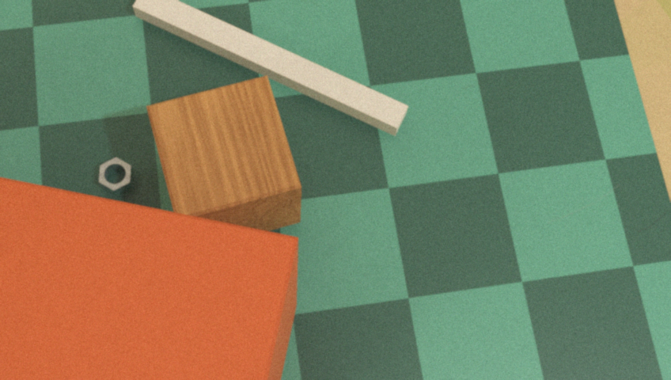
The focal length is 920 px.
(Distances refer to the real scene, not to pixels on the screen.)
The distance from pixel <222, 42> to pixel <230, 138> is 5.5 cm.
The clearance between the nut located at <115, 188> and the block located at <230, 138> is 1.1 cm.
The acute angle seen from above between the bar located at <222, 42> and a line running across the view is 26°.
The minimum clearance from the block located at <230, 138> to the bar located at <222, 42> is 1.4 cm.
